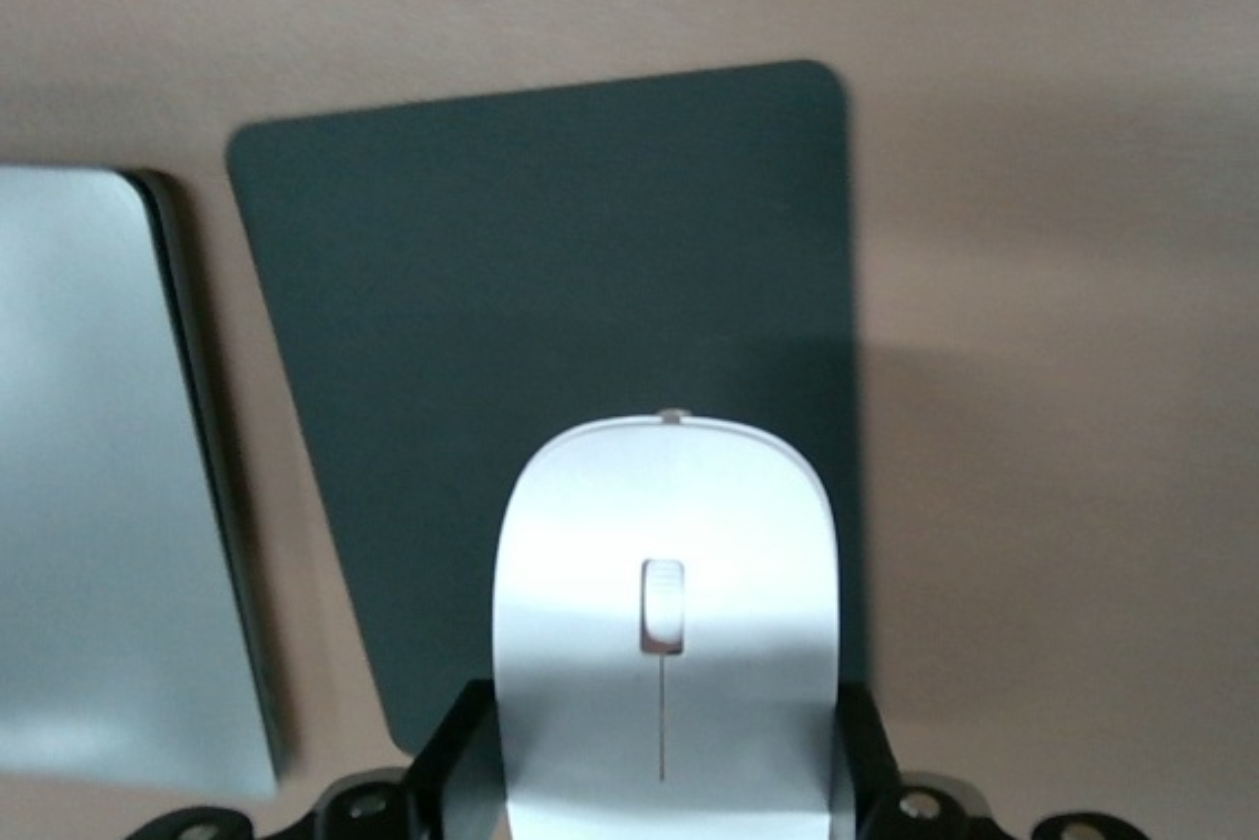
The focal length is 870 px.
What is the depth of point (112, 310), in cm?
23.3
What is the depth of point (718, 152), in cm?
20.8
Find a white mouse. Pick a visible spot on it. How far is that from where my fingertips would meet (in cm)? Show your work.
Where the fingertips would meet: pixel (665, 752), depth ≈ 16.4 cm
White mouse: pixel (665, 562), depth ≈ 13.2 cm
Ahead = object depth - fingertip depth = 13.2 - 16.4 = -3.2 cm
Right of the fingertips ≈ 0.2 cm
Down from the fingertips ≈ -4.1 cm
Total distance = √(ahead² + right² + down²) = √((-3.2)² + 0.2² + (-4.1)²) = 5.2 cm
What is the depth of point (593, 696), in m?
0.137
